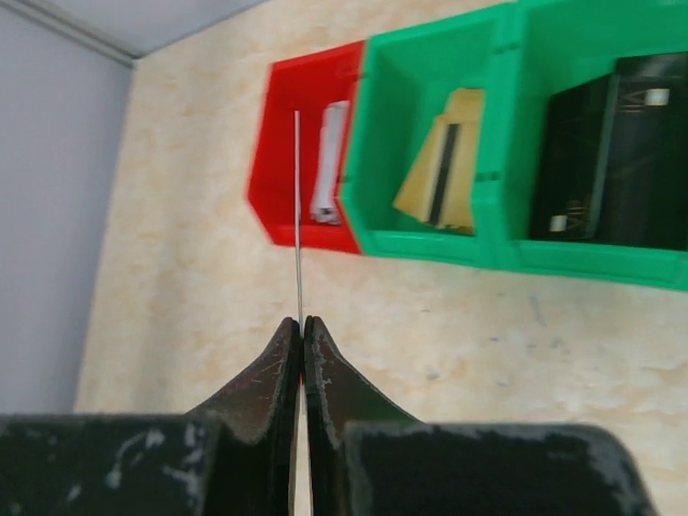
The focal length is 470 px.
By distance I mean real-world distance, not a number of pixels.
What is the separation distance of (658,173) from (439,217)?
0.494 feet

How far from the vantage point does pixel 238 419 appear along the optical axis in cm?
7.0

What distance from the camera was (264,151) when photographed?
460 millimetres

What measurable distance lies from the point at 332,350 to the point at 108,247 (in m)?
0.788

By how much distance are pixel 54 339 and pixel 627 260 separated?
861 millimetres

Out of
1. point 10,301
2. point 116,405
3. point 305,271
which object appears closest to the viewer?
point 305,271

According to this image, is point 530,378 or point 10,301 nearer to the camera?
point 530,378

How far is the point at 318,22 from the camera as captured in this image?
0.549 metres

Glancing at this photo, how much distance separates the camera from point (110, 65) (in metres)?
0.835

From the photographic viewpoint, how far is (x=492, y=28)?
333 millimetres

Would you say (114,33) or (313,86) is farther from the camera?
(114,33)

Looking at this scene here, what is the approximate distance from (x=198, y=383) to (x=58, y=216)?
44.2 cm

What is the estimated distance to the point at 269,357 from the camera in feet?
0.341

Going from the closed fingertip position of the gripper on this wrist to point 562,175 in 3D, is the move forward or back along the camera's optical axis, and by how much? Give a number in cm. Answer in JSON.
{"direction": "forward", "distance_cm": 18.2}

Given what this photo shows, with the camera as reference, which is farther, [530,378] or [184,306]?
[184,306]

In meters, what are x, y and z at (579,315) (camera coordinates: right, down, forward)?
(0.166, 0.041, 0.336)

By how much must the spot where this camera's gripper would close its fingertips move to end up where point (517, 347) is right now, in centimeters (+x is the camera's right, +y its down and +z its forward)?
(14.4, 4.6, 21.0)

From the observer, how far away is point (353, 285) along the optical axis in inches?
18.05

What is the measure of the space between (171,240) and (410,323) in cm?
40.9

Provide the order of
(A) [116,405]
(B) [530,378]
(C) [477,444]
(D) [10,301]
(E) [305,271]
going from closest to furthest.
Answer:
(C) [477,444] < (B) [530,378] < (E) [305,271] < (A) [116,405] < (D) [10,301]

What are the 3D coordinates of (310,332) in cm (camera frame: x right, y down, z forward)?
(-0.9, 2.0, 12.4)

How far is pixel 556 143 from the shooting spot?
339mm

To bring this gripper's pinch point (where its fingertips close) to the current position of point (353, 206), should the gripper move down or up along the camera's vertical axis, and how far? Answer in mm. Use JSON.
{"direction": "up", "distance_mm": 63}

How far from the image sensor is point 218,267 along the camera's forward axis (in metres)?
0.591

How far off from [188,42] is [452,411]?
0.672 m

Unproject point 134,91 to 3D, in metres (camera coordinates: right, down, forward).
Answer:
(-0.376, -0.298, 0.812)

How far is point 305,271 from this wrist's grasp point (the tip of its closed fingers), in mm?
351
